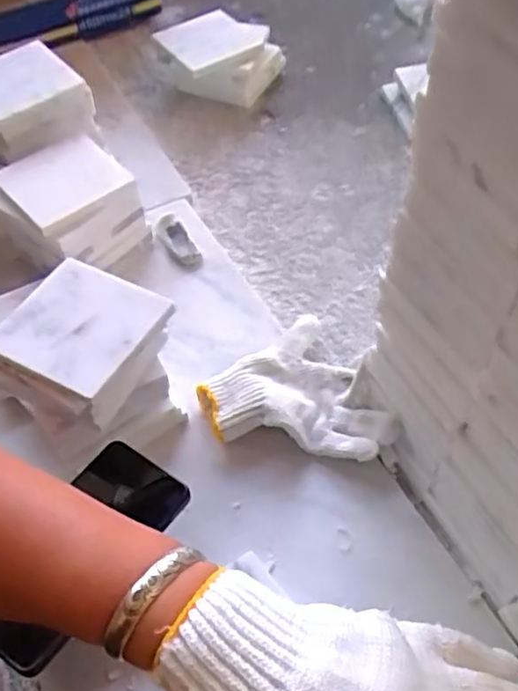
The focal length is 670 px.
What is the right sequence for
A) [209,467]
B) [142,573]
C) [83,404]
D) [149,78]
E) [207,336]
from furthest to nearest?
1. [149,78]
2. [207,336]
3. [209,467]
4. [83,404]
5. [142,573]

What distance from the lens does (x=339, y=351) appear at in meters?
0.64

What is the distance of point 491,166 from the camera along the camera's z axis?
0.34 meters

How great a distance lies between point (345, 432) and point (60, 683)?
290mm

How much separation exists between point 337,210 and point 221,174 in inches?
5.58

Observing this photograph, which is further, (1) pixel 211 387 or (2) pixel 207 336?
(2) pixel 207 336

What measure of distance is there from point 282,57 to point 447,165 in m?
0.62

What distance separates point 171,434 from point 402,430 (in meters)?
0.20

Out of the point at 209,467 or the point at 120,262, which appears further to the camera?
the point at 120,262

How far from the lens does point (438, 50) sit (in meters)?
0.35

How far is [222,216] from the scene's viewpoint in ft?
2.50

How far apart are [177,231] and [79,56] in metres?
0.38

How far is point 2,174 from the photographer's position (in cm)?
65.7

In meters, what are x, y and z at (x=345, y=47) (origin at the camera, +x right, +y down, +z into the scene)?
(0.117, -0.399, 0.990)

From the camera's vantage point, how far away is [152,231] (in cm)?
71.3

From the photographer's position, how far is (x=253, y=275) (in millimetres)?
707

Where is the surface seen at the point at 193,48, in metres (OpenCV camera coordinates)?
(-0.081, -0.355, 0.881)

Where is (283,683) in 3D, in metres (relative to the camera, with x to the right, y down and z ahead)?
(0.009, 0.124, 0.232)

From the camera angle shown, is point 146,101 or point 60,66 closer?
point 60,66

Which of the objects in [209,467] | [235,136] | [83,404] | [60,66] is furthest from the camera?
[235,136]

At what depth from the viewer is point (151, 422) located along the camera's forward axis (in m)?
0.56

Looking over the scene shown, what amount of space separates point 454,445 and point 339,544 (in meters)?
0.12

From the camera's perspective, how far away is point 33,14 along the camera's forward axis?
91.3 cm
